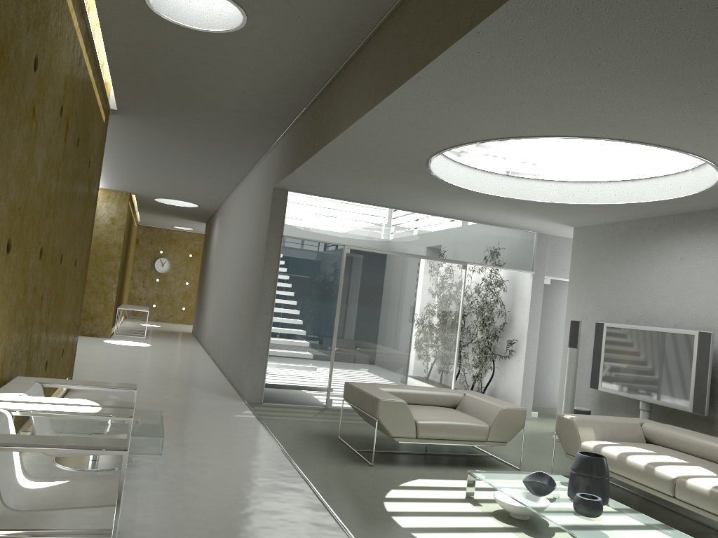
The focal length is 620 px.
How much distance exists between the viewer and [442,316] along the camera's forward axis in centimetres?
850

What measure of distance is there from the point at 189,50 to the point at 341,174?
2013 mm

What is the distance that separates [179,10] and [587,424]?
4.79 m

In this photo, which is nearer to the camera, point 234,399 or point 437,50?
point 437,50

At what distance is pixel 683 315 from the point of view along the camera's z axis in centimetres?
638

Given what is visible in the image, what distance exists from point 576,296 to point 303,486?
4.93m

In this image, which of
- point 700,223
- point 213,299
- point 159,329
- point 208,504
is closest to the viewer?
point 208,504

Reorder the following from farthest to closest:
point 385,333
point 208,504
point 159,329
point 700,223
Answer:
point 159,329 → point 385,333 → point 700,223 → point 208,504

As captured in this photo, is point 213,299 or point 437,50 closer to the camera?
point 437,50

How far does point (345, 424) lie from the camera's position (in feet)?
22.9

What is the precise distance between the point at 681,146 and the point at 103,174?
10449 mm

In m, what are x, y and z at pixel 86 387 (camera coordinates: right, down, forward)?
(-1.69, 0.74, 3.85)

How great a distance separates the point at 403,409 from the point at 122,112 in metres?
4.85

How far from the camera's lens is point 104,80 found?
6507 millimetres

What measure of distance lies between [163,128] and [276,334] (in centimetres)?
298

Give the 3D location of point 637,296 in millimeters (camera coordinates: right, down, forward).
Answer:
(3142, 313, 7026)

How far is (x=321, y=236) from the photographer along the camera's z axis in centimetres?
803

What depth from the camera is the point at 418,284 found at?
8398mm

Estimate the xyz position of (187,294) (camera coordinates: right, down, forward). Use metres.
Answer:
(-6.08, 0.91, 22.05)

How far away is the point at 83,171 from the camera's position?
583 centimetres

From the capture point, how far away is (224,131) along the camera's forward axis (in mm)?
7700

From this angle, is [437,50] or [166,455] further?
[166,455]

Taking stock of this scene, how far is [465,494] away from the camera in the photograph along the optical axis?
15.6ft
